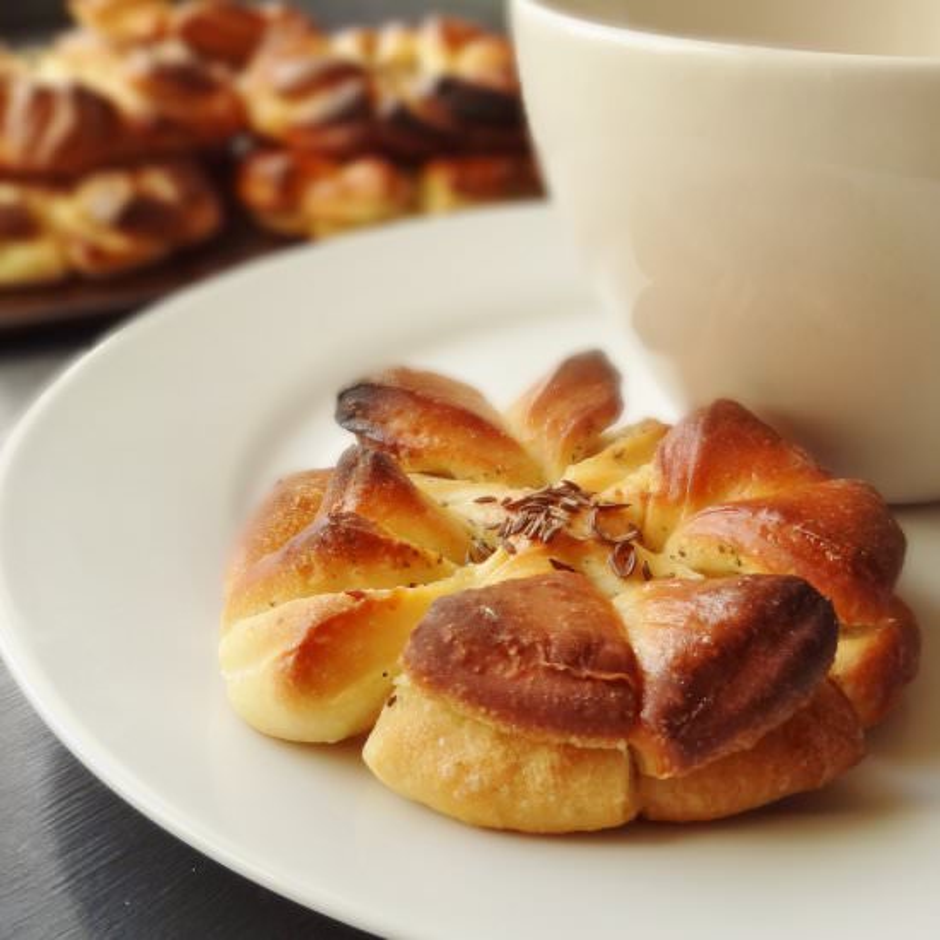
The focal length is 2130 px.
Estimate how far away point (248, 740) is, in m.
0.313
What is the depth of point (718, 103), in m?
0.334
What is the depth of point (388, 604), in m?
0.309
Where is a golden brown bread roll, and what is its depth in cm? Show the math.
Location: (569, 604)
Edge pixels: (231, 578), (918, 634)
Size in the image = √((918 − 231)² + (634 − 578)²) = 689 px
True size ≈ 10.0 cm
Depth = focal length × true size ÷ size in the image = 2130 × 10.0 ÷ 689 = 30.9 cm
